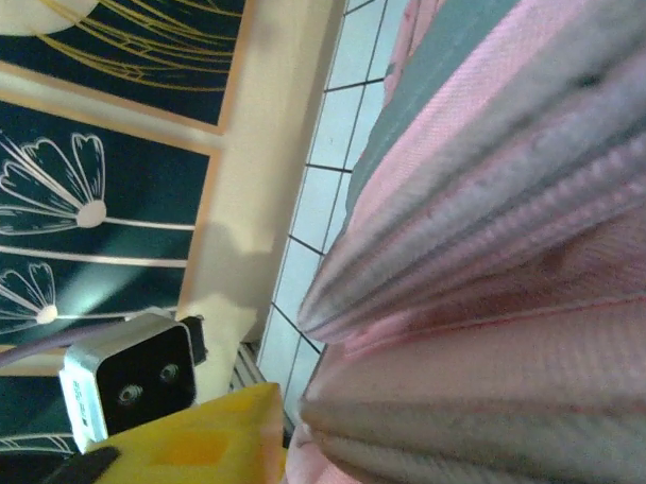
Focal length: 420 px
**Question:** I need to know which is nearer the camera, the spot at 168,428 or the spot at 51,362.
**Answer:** The spot at 168,428.

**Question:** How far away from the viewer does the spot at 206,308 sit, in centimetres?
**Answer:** 65.1 centimetres.

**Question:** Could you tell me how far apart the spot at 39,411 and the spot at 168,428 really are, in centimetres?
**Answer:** 65.6 centimetres.

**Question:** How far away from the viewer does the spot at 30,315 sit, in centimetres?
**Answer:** 54.9 centimetres.

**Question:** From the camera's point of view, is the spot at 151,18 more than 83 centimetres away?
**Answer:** No.

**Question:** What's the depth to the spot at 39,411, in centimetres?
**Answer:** 57.6 centimetres.

